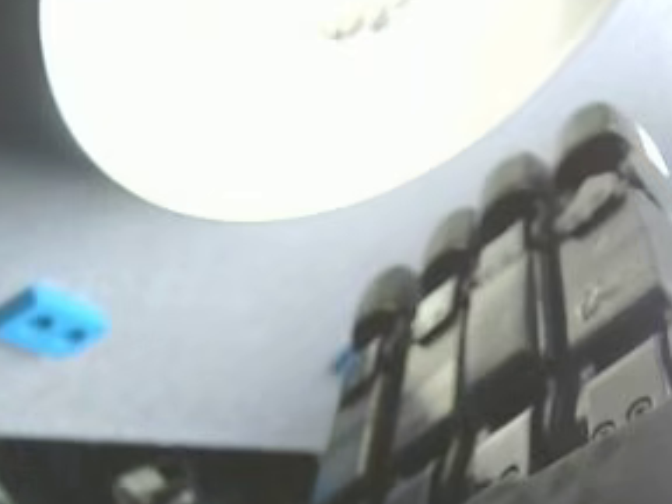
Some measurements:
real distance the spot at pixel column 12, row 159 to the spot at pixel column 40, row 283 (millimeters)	68
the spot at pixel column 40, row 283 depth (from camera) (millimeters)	303
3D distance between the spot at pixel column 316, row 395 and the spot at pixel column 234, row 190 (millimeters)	319
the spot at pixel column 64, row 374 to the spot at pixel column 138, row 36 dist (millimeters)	187
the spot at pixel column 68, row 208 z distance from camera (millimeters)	277
